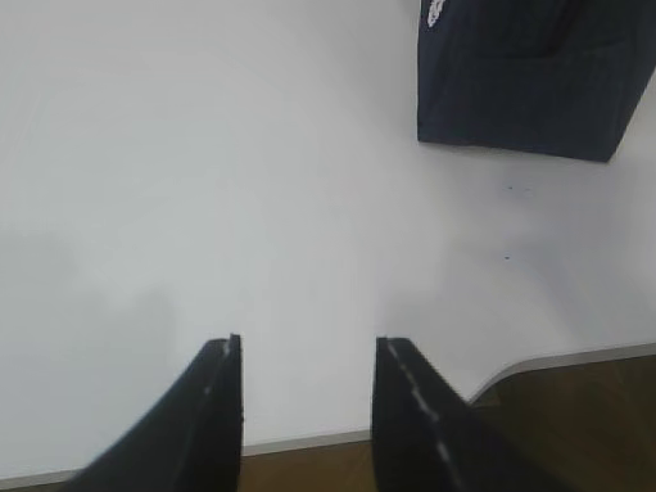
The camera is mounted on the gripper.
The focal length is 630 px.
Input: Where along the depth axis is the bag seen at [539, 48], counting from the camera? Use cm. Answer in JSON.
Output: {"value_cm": 33.8}
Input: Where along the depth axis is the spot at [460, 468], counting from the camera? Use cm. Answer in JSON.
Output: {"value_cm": 7.8}
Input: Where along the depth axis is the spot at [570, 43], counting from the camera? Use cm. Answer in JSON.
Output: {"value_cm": 33.5}
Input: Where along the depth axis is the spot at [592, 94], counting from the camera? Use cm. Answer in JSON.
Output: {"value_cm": 36.9}
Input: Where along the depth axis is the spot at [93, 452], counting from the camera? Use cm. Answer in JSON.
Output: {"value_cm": 32.4}
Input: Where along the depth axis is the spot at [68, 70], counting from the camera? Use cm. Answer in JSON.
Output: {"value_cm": 49.0}
